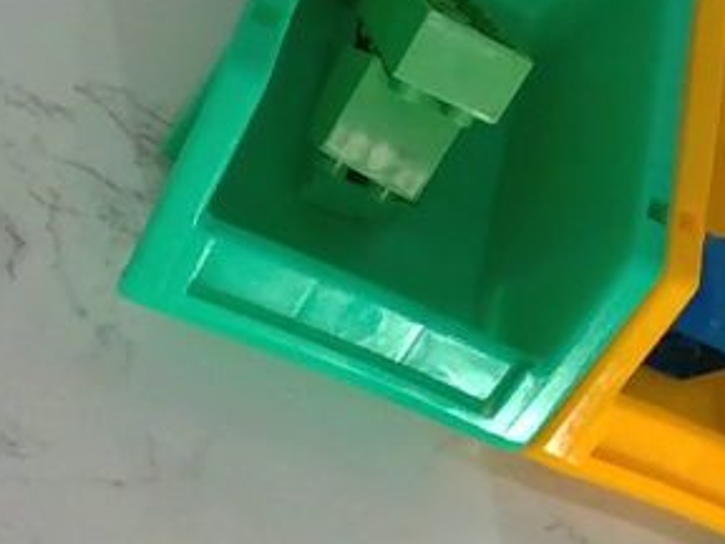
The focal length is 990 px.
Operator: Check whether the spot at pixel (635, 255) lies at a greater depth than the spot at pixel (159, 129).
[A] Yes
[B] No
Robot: B
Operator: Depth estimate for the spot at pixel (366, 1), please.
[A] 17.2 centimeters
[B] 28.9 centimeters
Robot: B
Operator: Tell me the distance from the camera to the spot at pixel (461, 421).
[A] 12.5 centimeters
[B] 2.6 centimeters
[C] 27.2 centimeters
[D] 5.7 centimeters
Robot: C
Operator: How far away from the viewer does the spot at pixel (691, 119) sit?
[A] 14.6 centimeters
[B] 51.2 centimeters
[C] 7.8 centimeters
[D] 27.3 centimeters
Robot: D
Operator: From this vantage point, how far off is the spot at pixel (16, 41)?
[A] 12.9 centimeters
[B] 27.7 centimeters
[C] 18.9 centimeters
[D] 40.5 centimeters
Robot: B
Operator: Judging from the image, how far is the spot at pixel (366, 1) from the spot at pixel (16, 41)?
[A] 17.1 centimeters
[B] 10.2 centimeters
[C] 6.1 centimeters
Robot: B
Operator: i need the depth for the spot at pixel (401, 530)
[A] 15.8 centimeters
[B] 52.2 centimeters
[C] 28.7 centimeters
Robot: C
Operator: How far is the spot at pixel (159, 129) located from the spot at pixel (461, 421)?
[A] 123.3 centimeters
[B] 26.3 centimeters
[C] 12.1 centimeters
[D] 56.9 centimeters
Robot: C
